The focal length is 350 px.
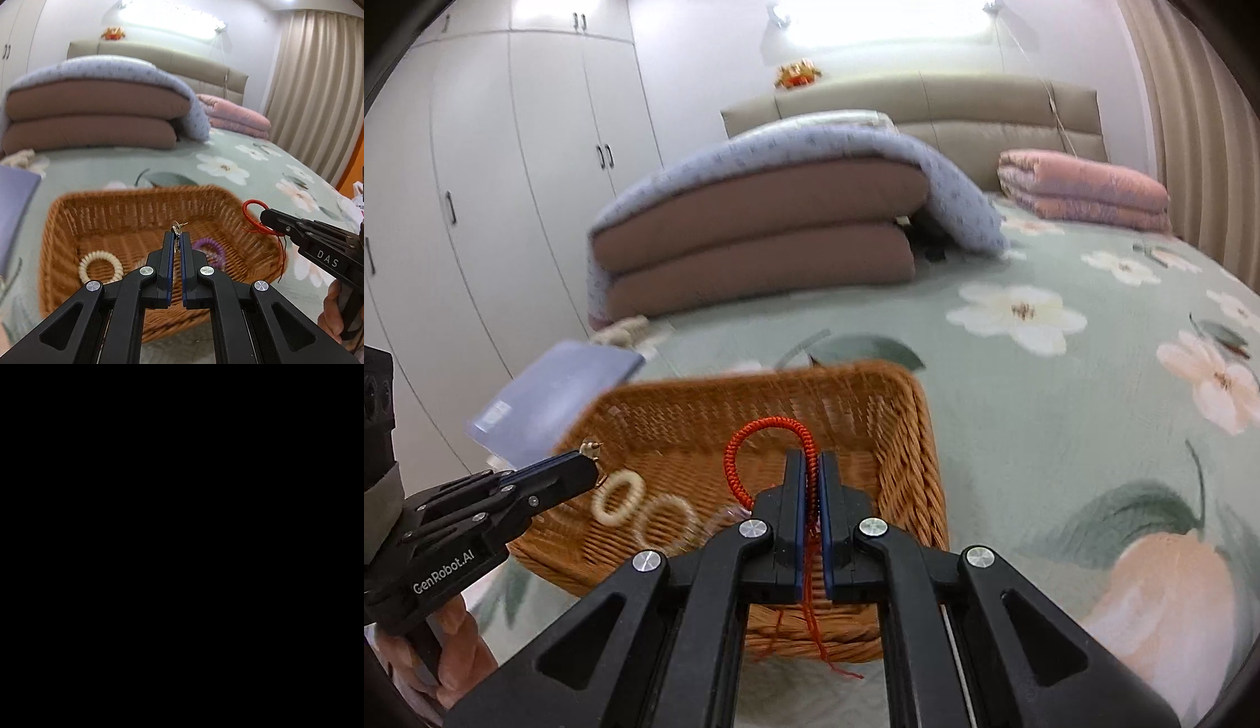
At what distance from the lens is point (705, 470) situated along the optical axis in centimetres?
25.7

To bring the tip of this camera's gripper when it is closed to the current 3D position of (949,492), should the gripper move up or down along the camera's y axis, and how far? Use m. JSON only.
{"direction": "down", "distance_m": 0.045}

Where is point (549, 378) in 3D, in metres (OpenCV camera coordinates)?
(-0.384, 0.008, 0.396)

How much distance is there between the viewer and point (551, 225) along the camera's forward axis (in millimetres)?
991

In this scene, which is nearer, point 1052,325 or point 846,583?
point 846,583

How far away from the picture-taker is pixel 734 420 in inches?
10.54

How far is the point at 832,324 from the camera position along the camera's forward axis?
1.482 feet

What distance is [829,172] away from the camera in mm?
469

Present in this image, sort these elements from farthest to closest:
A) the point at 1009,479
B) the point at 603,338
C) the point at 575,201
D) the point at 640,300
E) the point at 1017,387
1. the point at 575,201
2. the point at 640,300
3. the point at 603,338
4. the point at 1017,387
5. the point at 1009,479

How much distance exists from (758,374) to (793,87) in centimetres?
166.6

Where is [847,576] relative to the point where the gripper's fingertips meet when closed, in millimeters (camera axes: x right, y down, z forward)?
(7, 9, -62)

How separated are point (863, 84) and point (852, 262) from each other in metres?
1.260

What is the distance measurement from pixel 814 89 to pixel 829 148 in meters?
1.189

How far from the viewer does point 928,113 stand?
44.01 inches

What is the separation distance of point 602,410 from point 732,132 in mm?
1628

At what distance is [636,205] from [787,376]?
502 mm

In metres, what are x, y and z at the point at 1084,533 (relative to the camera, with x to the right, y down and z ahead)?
(0.176, 0.103, 0.149)

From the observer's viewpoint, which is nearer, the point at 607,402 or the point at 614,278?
the point at 607,402

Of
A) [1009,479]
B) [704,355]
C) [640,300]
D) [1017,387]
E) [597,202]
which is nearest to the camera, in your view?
[1009,479]

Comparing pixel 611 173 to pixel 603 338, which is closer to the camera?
pixel 603 338

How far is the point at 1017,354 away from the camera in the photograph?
1.032 feet

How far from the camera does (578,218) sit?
1.118 metres

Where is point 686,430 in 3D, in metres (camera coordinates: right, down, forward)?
(-0.107, 0.049, 0.279)

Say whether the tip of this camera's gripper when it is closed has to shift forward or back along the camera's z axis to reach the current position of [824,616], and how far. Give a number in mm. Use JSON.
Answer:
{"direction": "forward", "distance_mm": 22}

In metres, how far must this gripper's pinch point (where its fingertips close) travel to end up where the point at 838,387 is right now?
0.120

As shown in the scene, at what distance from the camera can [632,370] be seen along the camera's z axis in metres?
0.449

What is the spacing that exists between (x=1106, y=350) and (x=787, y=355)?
0.384 meters
